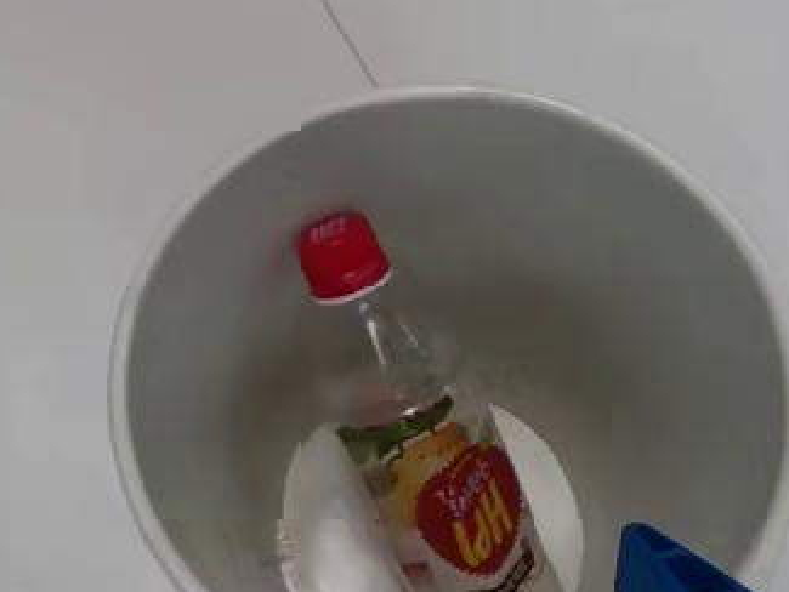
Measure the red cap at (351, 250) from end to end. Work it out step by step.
Real size ≈ 3.1 cm
Edge pixels: (302, 267), (378, 242)
Size in the image = √((378 − 302)² + (267 − 242)²) = 80 px
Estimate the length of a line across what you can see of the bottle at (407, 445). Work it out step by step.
Real size ≈ 5.8 cm
Edge pixels: (358, 467), (489, 409)
Size in the image = √((489 − 358)² + (467 − 409)²) = 143 px
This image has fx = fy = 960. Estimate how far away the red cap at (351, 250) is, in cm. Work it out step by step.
Distance = focal length × real size ÷ size in the image = 960 × 3.1 ÷ 80 = 37.2 cm
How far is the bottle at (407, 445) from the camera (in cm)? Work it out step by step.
Distance = focal length × real size ÷ size in the image = 960 × 5.8 ÷ 143 = 38.9 cm
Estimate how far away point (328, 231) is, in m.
0.369
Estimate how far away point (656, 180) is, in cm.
31.4
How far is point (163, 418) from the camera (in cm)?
33.9
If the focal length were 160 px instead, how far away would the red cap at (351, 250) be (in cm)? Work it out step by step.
Distance = focal length × real size ÷ size in the image = 160 × 3.1 ÷ 80 = 6.2 cm
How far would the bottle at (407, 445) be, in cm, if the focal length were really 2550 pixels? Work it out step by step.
Distance = focal length × real size ÷ size in the image = 2550 × 5.8 ÷ 143 = 103.4 cm
